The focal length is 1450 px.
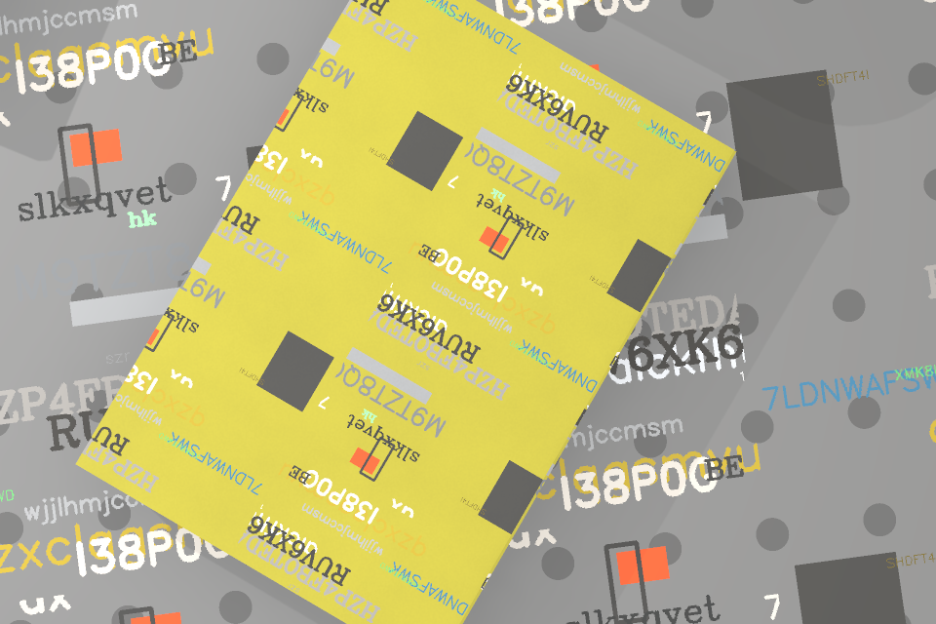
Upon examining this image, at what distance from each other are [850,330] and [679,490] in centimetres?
8.3

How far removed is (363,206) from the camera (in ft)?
1.610

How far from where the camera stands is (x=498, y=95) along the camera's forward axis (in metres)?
0.492

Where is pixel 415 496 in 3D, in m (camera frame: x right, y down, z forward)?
(-0.018, 0.062, 0.488)

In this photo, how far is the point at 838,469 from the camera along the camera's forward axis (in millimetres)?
508

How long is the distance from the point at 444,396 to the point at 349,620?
0.081m

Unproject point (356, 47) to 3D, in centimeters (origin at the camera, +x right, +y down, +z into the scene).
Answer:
(-3.8, -9.0, 49.3)

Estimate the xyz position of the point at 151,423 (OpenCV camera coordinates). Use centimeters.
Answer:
(-10.6, 3.8, 48.8)

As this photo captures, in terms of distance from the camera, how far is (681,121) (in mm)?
492

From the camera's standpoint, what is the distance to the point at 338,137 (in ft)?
1.613

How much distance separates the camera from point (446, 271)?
19.29 inches

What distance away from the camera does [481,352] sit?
0.489m

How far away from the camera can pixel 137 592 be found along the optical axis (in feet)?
1.663

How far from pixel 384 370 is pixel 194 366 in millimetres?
64

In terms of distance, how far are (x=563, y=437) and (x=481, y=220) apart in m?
0.078

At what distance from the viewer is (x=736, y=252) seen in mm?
511

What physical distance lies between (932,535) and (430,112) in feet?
0.749

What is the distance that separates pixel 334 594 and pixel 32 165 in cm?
18.4
